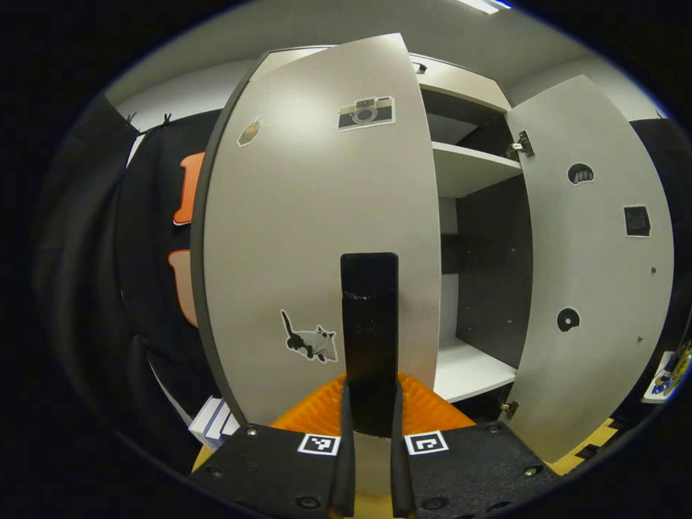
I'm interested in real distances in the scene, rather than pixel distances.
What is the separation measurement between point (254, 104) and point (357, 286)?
0.21m

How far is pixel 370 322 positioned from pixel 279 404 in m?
0.15

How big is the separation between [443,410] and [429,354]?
6.3cm

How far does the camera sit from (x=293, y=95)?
0.526ft

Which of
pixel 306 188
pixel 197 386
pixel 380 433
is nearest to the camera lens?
pixel 380 433

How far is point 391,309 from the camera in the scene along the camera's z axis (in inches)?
4.25

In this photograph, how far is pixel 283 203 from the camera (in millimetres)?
159

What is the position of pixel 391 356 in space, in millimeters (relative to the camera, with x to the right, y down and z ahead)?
(22, 56, 106)

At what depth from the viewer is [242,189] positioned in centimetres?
16.1

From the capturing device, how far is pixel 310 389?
16.5cm

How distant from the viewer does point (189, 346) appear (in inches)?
21.56

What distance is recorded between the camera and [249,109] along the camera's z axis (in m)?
0.16

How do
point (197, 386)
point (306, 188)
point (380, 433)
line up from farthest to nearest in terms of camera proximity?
point (197, 386) > point (306, 188) > point (380, 433)

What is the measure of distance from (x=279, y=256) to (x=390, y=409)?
0.442ft

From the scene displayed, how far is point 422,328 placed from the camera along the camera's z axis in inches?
5.70

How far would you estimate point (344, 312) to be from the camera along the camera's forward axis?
0.358 ft

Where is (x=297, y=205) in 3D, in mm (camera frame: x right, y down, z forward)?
(-35, -44, 159)

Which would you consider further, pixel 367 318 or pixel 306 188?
pixel 306 188

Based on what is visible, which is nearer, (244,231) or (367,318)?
(367,318)

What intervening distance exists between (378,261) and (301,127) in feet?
0.47

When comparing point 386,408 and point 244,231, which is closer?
point 386,408

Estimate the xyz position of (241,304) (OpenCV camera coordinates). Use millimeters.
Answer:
(-81, 39, 163)

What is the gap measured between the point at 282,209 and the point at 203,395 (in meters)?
0.84
